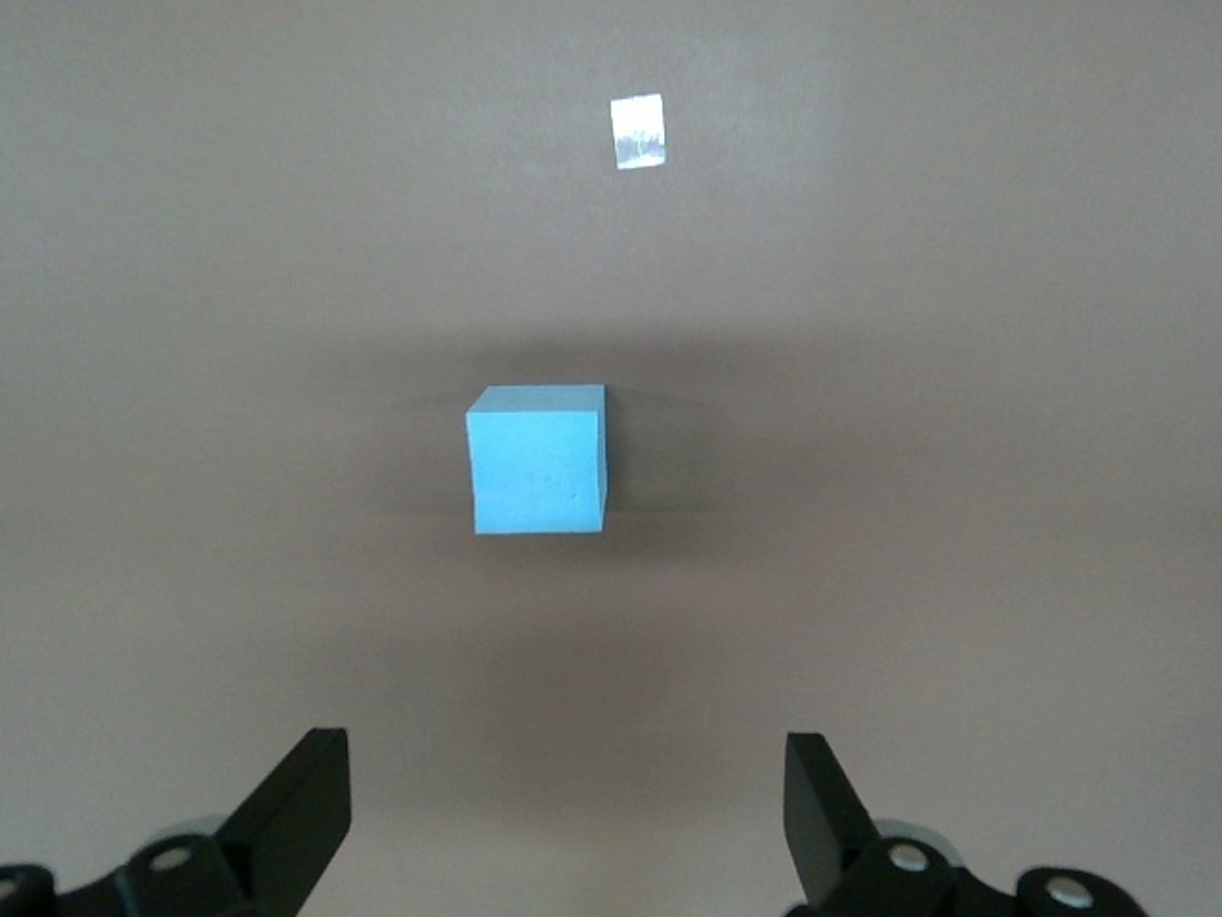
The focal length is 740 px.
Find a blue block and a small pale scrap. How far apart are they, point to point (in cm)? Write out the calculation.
Blue block: pixel (537, 438), depth ~ 33.7 cm
Small pale scrap: pixel (638, 125), depth ~ 35.0 cm
Difference in the image plane ~ 15.6 cm
Depth difference = 35.0 - 33.7 = 1.3 cm
Straight-line distance = sqrt(difference in the image plane**2 + depth difference**2) = sqrt(15.6**2 + 1.3**2) = 15.7 cm
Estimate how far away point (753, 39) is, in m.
0.339
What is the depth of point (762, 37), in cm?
33.8
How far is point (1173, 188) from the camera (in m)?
0.357
